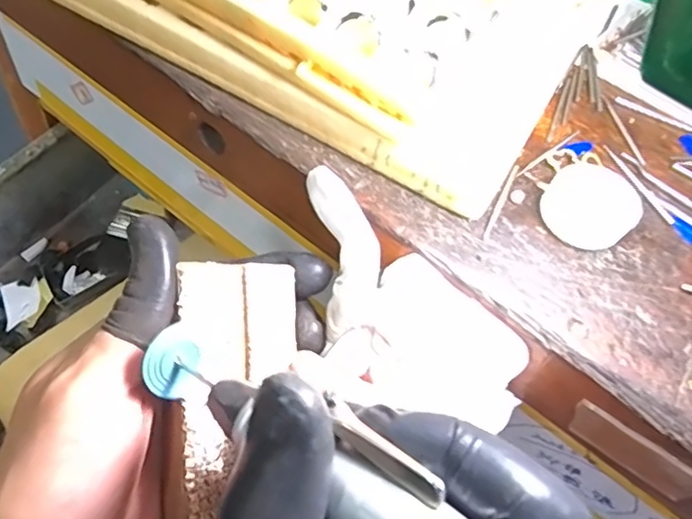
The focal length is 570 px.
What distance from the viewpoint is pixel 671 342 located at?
0.208m

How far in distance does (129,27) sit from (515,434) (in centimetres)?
25.7

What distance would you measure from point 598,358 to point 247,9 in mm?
181

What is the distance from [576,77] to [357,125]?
12.2cm

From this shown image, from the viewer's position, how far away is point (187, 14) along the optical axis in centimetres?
23.6

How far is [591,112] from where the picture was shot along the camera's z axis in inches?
10.53

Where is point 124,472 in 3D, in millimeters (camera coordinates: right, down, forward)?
(-70, 67, 172)

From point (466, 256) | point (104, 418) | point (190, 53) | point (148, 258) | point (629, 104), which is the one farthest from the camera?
point (629, 104)

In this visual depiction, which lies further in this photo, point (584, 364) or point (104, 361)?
point (584, 364)

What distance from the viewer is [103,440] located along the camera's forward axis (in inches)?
6.60

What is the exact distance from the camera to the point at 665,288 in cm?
22.1

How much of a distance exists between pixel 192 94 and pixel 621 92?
0.650 ft

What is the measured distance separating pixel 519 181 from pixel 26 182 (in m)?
0.373

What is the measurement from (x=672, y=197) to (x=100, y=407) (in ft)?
0.767

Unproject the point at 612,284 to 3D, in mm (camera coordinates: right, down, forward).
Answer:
(97, 9, 217)

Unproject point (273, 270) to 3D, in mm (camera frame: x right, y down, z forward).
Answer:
(-28, 4, 215)

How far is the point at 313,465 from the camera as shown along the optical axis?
11.9 centimetres

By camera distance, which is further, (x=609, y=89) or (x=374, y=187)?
(x=609, y=89)

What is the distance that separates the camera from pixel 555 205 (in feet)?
0.750

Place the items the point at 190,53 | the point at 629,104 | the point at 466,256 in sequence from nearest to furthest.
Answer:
the point at 466,256 < the point at 190,53 < the point at 629,104

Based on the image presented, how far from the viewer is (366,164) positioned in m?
0.231

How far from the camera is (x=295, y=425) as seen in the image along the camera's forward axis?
0.387 ft

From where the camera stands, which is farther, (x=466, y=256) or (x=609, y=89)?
(x=609, y=89)
